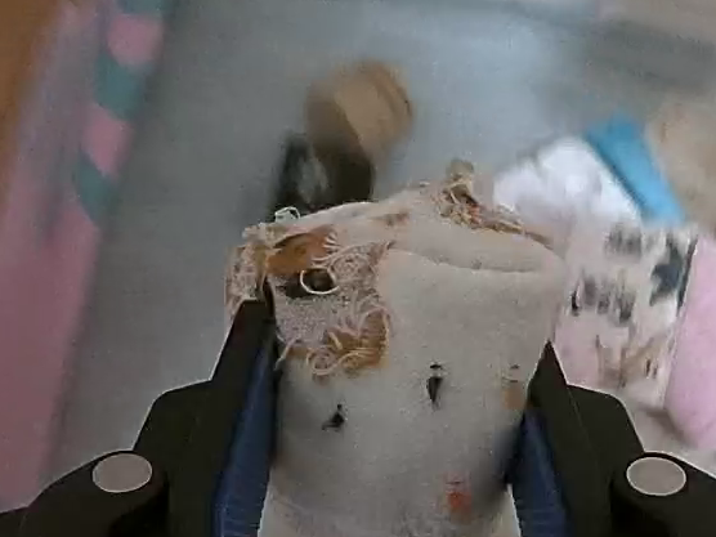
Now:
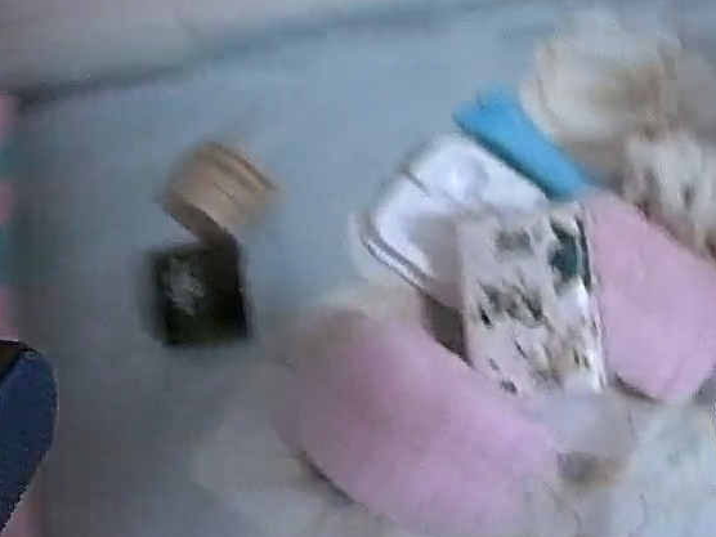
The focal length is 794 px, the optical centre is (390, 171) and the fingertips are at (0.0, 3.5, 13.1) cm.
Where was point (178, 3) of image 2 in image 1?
out of view
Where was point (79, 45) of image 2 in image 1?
out of view
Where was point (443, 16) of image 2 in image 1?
[597, 36]
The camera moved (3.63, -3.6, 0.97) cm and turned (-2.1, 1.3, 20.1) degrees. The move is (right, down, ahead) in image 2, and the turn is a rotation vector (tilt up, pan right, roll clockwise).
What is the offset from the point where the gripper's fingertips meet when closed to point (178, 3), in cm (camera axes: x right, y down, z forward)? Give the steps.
Same point in image 1: out of view, so can't triangulate
Depth ≈ 30.5 cm
Right of the camera ≈ -8.5 cm
Down from the camera ≈ -6.7 cm
Offset = (right, down, depth) − fingertips = (-8.5, -6.7, 30.5) − (0.0, 3.5, 13.1) = (-8.5, -10.2, 17.4) cm
Would closing now pinch that exact spot? no
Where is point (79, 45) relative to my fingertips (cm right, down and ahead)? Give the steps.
Same point in image 1: out of view, so can't triangulate
Depth ≈ 30.5 cm
Right of the camera ≈ -12.8 cm
Down from the camera ≈ -5.2 cm
Offset = (right, down, depth) − fingertips = (-12.8, -5.2, 30.5) − (0.0, 3.5, 13.1) = (-12.8, -8.7, 17.4) cm
Would closing now pinch that exact spot? no
